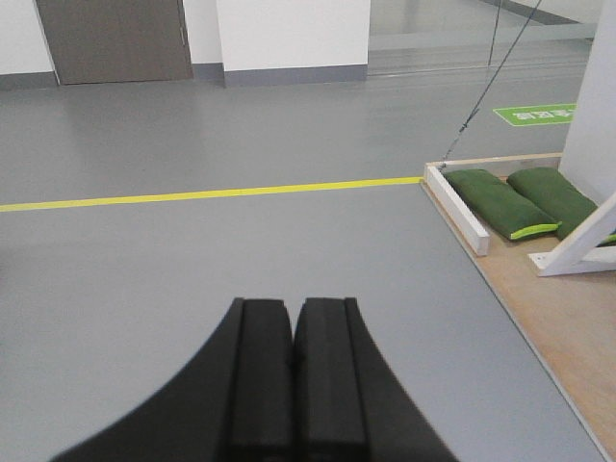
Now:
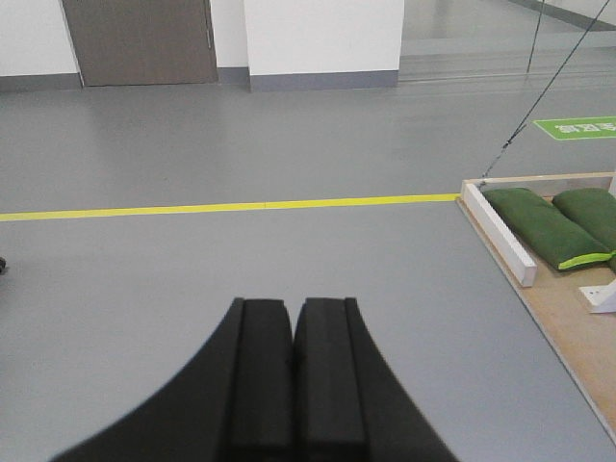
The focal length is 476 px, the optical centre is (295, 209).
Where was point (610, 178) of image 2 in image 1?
[559, 158]
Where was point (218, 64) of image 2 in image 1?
[193, 61]
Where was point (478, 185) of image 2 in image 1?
[439, 167]
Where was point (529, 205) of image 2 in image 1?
[485, 183]
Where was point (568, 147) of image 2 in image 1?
[524, 133]
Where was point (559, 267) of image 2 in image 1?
[511, 237]
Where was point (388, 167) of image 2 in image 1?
[357, 155]
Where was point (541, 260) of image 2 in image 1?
[495, 232]
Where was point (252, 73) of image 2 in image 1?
[226, 69]
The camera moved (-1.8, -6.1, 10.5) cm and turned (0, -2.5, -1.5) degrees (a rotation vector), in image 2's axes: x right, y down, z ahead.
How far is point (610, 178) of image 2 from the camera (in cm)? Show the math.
Match in image 1: (559, 158)
Lens distortion: small
Corrected for the turn = (559, 158) rotated by (0, 2.5, 1.5) degrees = (588, 164)
Shift in x = 588 - 610 = -22 px
Pixels from centre = 588 - 295 = 293 px
Depth = (focal length * move right - pixels from centre * move ahead) / shift = (476 * (-1.8) - 293 * 10.5) / (-22) = (-856.8 - 3076.5) / (-22) = -3933.3 / (-22) = 178.8 cm
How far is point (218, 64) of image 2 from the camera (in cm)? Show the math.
Match in image 1: (193, 61)
Lens distortion: small
Corrected for the turn = (193, 61) rotated by (0, 2.5, 1.5) degrees = (218, 60)
Shift in y = 60 - 64 = -4 px, too small to triangulate
Estimated depth: about 323.7 cm
